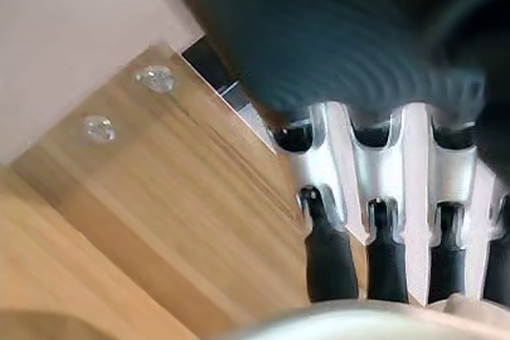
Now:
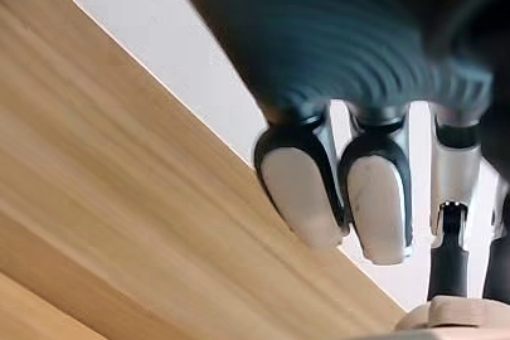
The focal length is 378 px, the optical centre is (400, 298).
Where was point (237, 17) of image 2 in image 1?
on the gripper
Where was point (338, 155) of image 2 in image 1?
on the gripper
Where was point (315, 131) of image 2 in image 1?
on the gripper
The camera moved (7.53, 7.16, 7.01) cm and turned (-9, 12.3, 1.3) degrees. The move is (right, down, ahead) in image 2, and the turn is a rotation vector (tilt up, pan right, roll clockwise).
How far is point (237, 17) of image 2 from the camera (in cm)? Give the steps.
Match in image 1: it moves with the camera, so can't triangulate
Depth ≈ 5.7 cm
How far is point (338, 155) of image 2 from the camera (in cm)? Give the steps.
Match in image 1: it moves with the camera, so can't triangulate
Depth ≈ 9.3 cm
